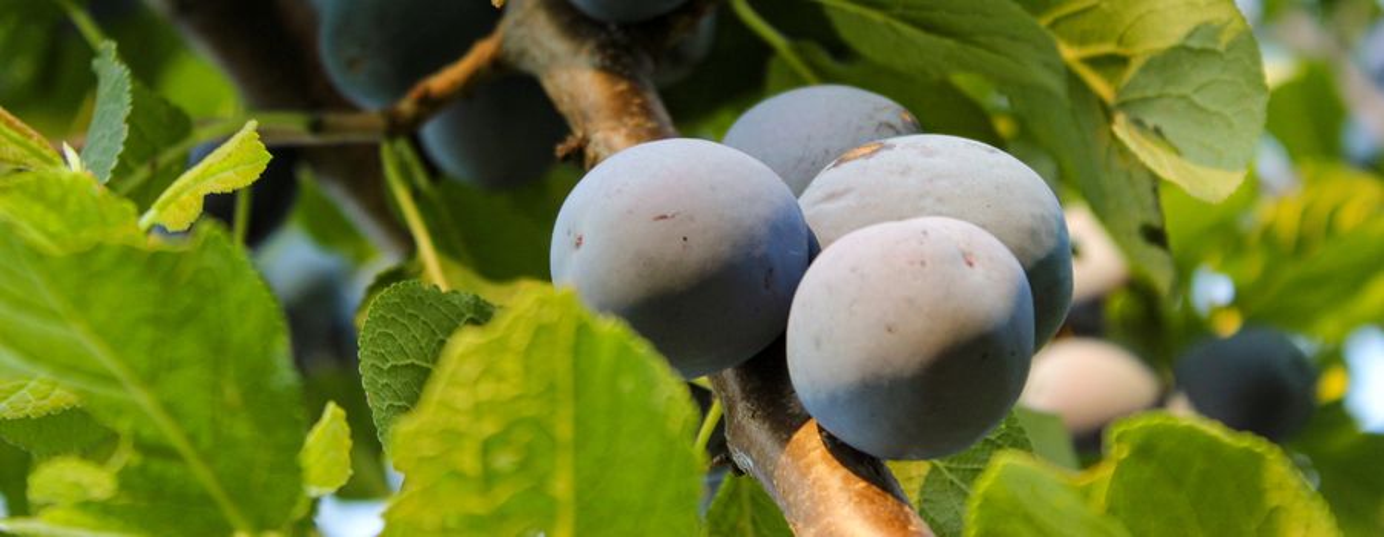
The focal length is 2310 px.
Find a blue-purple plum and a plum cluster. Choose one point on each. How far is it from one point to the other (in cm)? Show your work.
Blue-purple plum: pixel (953, 197), depth ≈ 35.3 cm
Plum cluster: pixel (869, 284), depth ≈ 33.0 cm
Offset across the image ≈ 2.0 cm
Depth offset = 35.3 − 33.0 = 2.3 cm
Distance = √(offset across the image² + depth offset²) = √(2.0² + 2.3²) = 3.0 cm
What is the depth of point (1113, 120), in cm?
44.4
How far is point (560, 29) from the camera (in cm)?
43.4
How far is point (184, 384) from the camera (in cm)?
31.4
